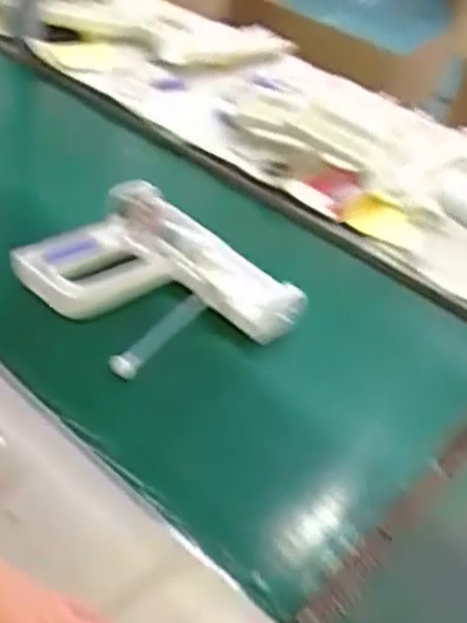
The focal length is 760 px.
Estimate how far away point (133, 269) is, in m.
0.690
